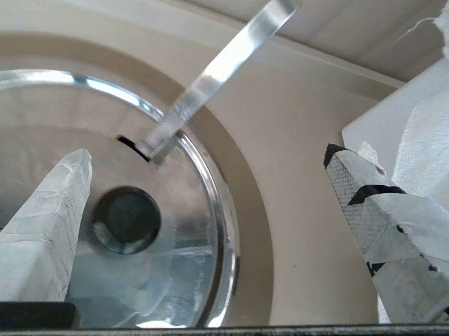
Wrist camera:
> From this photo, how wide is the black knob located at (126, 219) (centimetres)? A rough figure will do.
Around 5cm across.
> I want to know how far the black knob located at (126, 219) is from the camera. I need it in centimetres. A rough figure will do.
Roughly 20cm from the viewpoint.
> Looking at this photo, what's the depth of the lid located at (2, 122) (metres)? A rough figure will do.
The camera is 0.20m from the lid located at (2, 122).
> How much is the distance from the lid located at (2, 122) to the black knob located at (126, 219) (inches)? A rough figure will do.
Somewhere around 4in.
